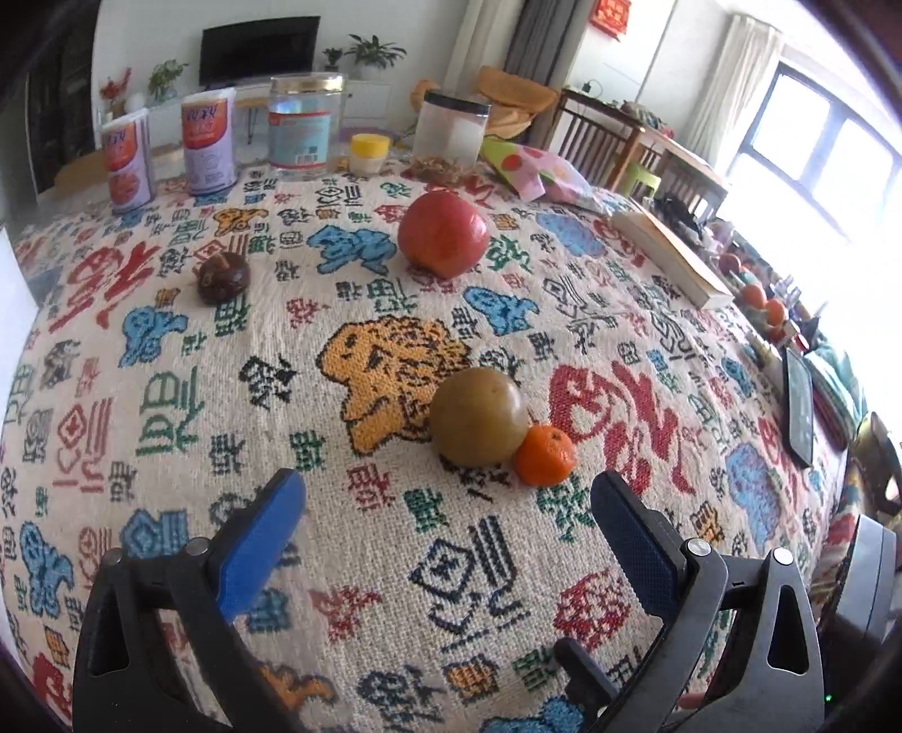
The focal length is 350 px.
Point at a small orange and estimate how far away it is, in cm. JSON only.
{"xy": [544, 455], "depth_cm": 16.1}
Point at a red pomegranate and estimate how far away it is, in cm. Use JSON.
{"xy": [443, 233], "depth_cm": 22.2}
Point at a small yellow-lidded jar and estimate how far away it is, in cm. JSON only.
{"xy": [370, 154], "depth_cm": 34.2}
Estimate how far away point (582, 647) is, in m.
0.110
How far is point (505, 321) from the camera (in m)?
0.251
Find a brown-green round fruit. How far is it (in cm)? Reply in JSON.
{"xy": [478, 416], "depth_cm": 15.0}
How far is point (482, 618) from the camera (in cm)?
12.7
